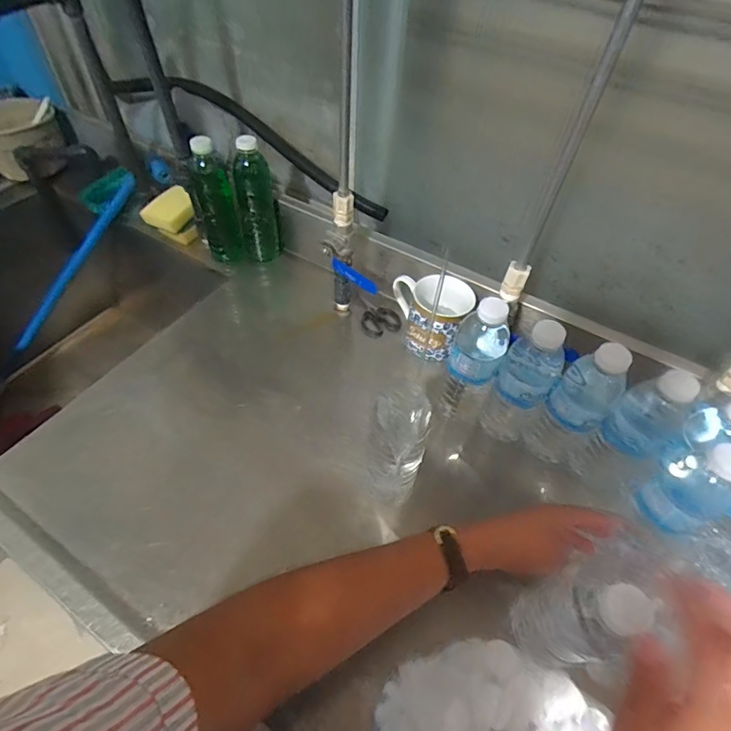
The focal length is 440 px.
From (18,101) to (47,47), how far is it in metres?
0.14

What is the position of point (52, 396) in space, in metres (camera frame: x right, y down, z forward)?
(-0.804, 0.079, 1.140)

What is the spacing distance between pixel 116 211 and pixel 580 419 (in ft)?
3.00

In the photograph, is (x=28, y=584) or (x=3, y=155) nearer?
(x=3, y=155)

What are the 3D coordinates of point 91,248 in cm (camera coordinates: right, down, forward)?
(-55.5, -23.8, 89.9)

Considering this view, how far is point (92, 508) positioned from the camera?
1.802 ft

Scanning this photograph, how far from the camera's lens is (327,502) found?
21.62 inches

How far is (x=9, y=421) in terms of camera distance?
104.7cm

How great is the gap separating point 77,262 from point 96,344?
0.32 meters

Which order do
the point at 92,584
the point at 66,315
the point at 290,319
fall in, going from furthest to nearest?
the point at 66,315 → the point at 290,319 → the point at 92,584

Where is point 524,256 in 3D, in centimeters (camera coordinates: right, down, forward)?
(23.0, -15.7, 64.2)

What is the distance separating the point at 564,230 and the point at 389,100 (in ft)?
1.03

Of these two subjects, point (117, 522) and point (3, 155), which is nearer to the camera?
point (117, 522)

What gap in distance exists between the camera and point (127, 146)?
75.9 cm

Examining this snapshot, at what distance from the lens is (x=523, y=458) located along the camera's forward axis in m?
0.59

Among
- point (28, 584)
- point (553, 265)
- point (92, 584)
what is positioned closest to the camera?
point (92, 584)

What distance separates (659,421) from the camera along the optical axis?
459 mm

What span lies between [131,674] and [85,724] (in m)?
0.04

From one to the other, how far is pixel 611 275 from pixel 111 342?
45.44 inches

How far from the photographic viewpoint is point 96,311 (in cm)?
108.6

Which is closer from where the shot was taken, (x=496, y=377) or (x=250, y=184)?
(x=496, y=377)

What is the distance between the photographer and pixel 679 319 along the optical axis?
1.965ft

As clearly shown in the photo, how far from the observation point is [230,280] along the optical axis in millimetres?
774
